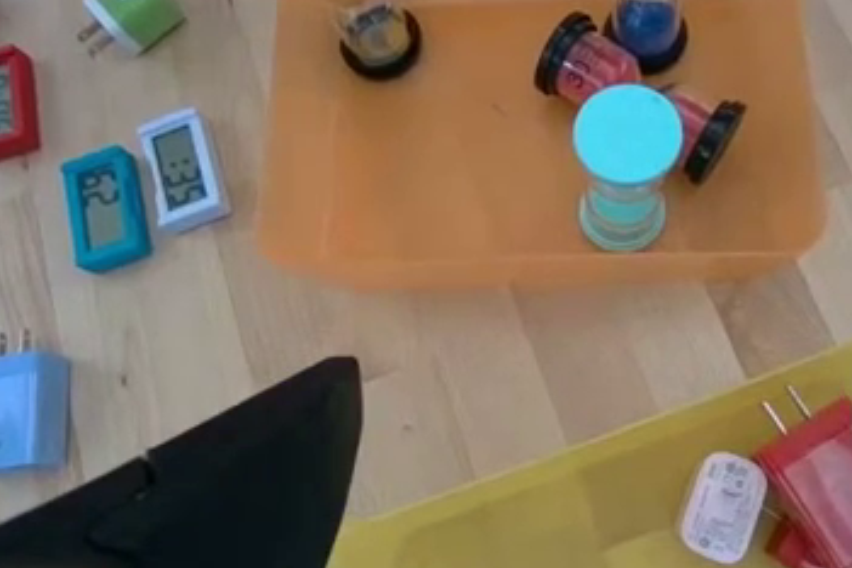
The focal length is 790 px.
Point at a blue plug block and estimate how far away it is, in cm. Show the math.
Pixel: (6, 389)
Edges: (8, 355), (8, 469)
Size in pixels = 469 - 355 = 114 px
Physical size ~ 5.5 cm
Distance = focal length * physical size / size in pixels = 790 * 5.5 / 114 = 38.1 cm
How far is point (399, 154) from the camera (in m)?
0.432
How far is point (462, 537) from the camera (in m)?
0.372
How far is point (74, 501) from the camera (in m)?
0.067
